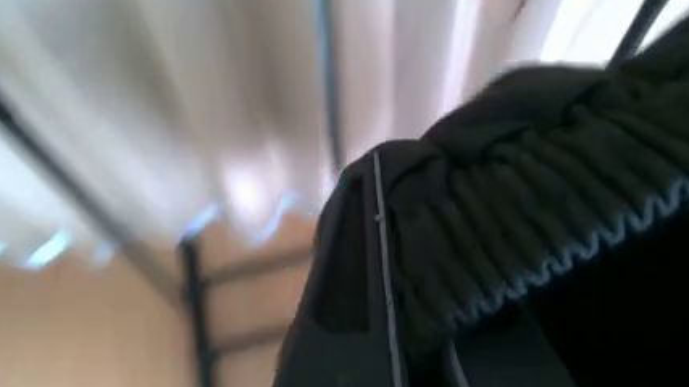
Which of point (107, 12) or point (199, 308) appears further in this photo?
point (199, 308)

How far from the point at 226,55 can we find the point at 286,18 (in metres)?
0.134

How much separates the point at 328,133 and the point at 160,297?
22.87 inches

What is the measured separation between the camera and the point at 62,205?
1113mm

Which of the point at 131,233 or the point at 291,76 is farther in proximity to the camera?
the point at 131,233

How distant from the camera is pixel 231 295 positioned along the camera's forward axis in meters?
1.217

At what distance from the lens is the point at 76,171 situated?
107.0cm

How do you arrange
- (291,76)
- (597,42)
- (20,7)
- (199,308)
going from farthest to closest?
(199,308)
(597,42)
(291,76)
(20,7)

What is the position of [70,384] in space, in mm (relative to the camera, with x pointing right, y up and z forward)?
(-589, -412, 1143)

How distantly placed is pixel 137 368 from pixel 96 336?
0.430 ft

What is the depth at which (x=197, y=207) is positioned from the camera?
4.029 ft

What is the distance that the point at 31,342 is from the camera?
47.09 inches

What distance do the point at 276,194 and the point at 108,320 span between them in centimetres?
47.6

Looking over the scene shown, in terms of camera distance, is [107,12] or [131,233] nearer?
[107,12]

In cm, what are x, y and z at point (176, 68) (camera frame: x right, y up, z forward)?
(-24.9, 18.7, 79.3)

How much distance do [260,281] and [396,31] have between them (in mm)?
650

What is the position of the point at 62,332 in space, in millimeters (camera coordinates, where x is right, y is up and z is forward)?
(-637, -316, 1202)

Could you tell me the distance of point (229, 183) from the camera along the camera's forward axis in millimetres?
1062

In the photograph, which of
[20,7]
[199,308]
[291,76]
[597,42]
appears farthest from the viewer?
[199,308]

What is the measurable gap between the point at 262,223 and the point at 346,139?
1.202ft

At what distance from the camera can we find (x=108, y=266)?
1276 mm

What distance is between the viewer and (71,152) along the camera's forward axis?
101.2 centimetres

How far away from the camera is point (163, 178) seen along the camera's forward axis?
1.086 m
